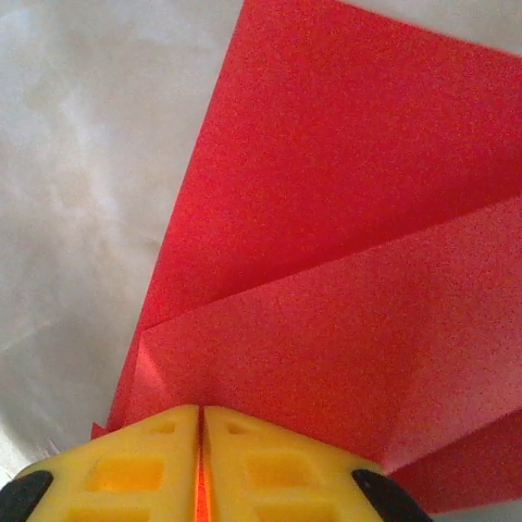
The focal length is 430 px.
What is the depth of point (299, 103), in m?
0.067
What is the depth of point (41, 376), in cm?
13.1
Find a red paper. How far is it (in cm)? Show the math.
Pixel: (360, 129)
Opposite edges: (319, 438), (442, 36)
Size in pixels = √((442 − 319)² + (438 − 36)²) = 420 px
Actual size ≈ 6.4 cm
Depth = focal length × actual size / size in pixels = 430 × 6.4 / 420 = 6.6 cm
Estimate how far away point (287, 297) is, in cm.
7.4
